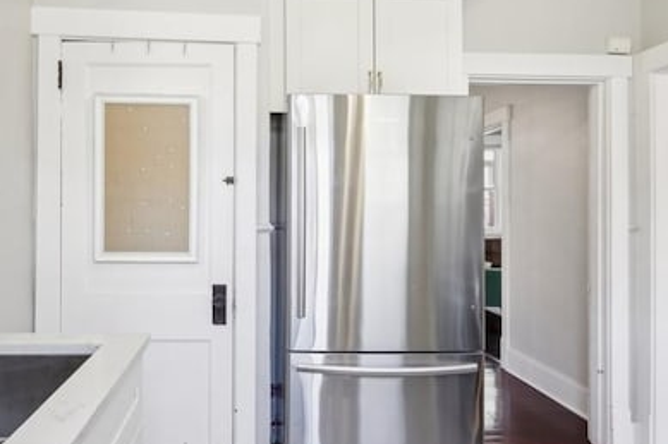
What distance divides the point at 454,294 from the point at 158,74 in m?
1.54

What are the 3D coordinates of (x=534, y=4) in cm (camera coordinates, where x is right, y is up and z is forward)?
(107, 118, 313)

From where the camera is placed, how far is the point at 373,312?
7.21 ft

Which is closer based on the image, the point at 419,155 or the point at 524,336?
the point at 419,155

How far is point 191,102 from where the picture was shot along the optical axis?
2363 mm

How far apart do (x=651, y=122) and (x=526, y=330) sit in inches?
76.3

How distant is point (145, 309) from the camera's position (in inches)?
92.3

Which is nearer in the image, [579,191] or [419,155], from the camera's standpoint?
[419,155]

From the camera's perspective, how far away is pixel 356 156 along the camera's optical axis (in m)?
2.17

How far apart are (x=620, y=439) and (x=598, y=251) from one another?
100 cm

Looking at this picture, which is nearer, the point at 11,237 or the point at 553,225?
the point at 11,237

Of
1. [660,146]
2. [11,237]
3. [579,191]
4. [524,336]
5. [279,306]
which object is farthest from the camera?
[524,336]

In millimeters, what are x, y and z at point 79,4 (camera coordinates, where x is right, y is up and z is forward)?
(-1103, 948, 2248)

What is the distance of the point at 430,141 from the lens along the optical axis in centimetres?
222

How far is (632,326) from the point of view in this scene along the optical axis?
323 centimetres

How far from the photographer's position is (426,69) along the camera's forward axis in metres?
2.62

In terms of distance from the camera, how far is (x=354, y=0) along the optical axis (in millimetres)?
2545

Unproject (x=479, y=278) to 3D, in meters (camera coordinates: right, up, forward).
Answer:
(0.56, -0.22, 2.28)

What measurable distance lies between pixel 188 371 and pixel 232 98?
122cm

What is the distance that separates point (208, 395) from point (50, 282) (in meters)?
0.85

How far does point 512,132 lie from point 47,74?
3.58m

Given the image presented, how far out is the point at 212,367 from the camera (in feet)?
7.90

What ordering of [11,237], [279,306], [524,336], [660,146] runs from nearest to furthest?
[11,237] < [279,306] < [660,146] < [524,336]
